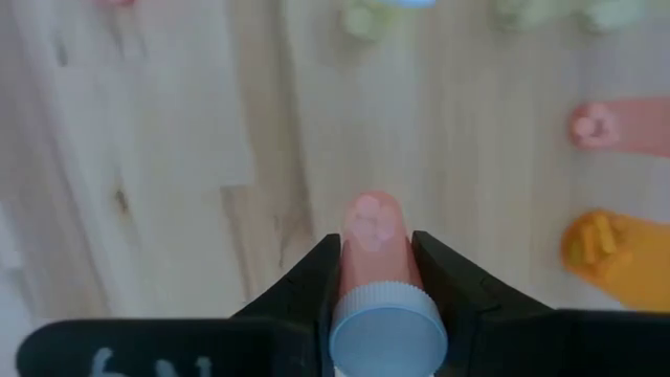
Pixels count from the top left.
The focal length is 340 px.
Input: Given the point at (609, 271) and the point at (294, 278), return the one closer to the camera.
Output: point at (294, 278)
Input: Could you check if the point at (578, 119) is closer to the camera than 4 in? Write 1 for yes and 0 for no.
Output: 0
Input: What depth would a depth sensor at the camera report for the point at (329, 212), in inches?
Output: 6.3
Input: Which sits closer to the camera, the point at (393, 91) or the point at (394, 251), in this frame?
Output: point at (394, 251)
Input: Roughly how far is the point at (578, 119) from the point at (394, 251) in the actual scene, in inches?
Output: 5.1
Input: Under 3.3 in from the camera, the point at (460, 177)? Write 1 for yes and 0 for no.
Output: 0
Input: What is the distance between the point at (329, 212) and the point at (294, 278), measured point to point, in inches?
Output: 3.5
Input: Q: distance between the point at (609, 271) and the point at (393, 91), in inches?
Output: 5.2
